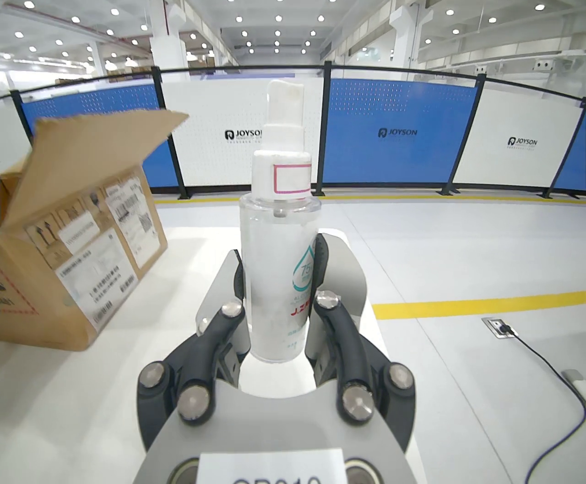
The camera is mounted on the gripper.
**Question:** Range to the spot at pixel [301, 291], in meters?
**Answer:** Somewhere near 0.107 m.

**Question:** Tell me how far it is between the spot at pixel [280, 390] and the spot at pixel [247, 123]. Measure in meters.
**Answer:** About 2.330 m.

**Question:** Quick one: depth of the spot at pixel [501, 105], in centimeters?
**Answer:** I'd estimate 196.9 cm.

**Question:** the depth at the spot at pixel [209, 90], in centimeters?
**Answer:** Close to 197.2 cm.

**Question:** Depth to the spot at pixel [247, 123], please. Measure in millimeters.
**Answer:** About 2131 mm from the camera.

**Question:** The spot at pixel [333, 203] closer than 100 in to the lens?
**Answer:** yes

